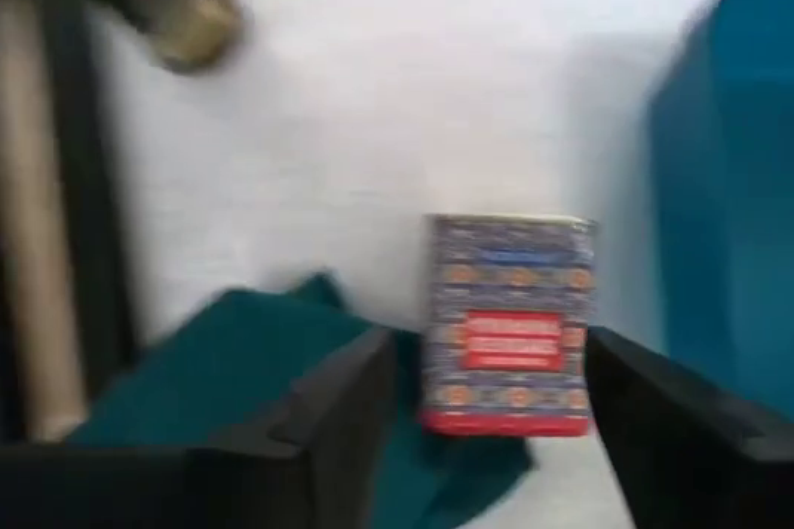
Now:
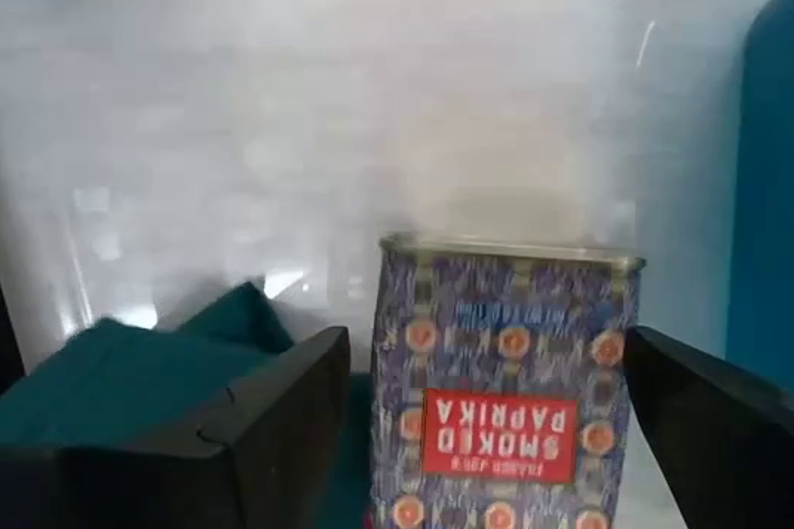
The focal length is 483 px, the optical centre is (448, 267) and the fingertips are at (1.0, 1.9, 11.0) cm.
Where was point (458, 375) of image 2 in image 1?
[486, 299]
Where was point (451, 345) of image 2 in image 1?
[481, 279]
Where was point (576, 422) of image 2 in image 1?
[562, 328]
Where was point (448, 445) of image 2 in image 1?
[483, 347]
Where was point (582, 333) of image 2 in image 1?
[561, 269]
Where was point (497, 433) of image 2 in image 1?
[513, 337]
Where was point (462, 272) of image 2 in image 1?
[484, 232]
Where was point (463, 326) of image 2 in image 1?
[487, 266]
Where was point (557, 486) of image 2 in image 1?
[553, 372]
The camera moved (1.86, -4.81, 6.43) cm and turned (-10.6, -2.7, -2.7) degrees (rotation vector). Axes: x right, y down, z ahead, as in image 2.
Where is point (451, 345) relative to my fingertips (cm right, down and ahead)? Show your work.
In image 1: (481, 279)
Lens distortion: small
With the camera's turn undone = (481, 279) rotated by (10.6, 2.7, 2.7) degrees = (506, 191)
Shift in y = 191 - 345 = -154 px
Pixels from centre = 191 - 267 = -76 px
Depth = (focal length * move down - pixels from centre * move ahead) / shift = (483 * (-4.81) - (-76) * 6.43) / (-154) = (-2323.23 - (-488.68)) / (-154) = -1834.55 / (-154) = 11.9 cm
Right of the camera = (x - centre x) * depth / focal length = (451 - 448) * 11.9 / 483 = 0.1 cm
Down from the camera = (y - centre y) * depth / focal length = (345 - 267) * 11.9 / 483 = 1.9 cm
Offset = (right, down, depth) - fingertips = (0.1, 1.9, 11.9) - (1.0, 1.9, 11.0) = (-0.9, 0.0, 0.9) cm
Would the fingertips close on that exact spot? maybe
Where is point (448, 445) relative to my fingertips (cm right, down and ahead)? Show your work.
In image 1: (483, 347)
Lens distortion: small
With the camera's turn undone = (483, 347) rotated by (10.6, 2.7, 2.7) degrees = (504, 259)
Shift in y = 259 - 445 = -186 px
Pixels from centre = 259 - 267 = -8 px
Depth = (focal length * move down - pixels from centre * move ahead) / shift = (483 * (-4.81) - (-8) * 6.43) / (-186) = (-2323.23 - (-51.44)) / (-186) = -2271.79 / (-186) = 12.2 cm
Right of the camera = (x - centre x) * depth / focal length = (448 - 448) * 12.2 / 483 = 0.0 cm
Down from the camera = (y - centre y) * depth / focal length = (445 - 267) * 12.2 / 483 = 4.5 cm
Offset = (right, down, depth) - fingertips = (0.0, 4.5, 12.2) - (1.0, 1.9, 11.0) = (-1.0, 2.6, 1.2) cm
Would the fingertips close on that exact spot? no
